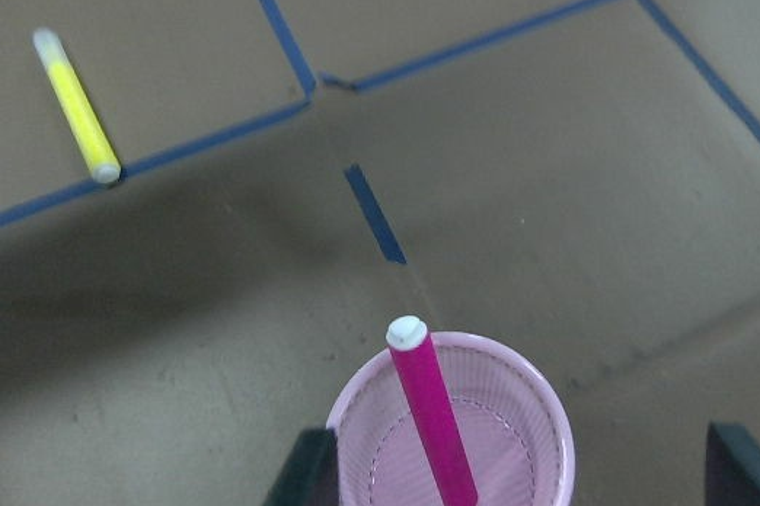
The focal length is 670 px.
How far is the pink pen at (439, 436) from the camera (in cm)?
25.4
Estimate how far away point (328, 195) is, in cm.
39.9
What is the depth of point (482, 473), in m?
0.321
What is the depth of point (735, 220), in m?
0.393
